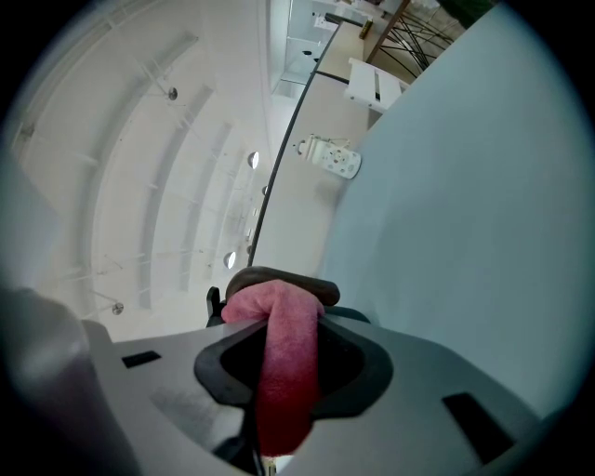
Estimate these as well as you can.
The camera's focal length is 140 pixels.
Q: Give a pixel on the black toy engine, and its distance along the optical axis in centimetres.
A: not found
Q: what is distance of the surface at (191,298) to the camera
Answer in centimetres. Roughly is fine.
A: 354
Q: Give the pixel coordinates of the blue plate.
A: not in frame
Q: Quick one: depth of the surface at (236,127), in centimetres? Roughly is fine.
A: 361
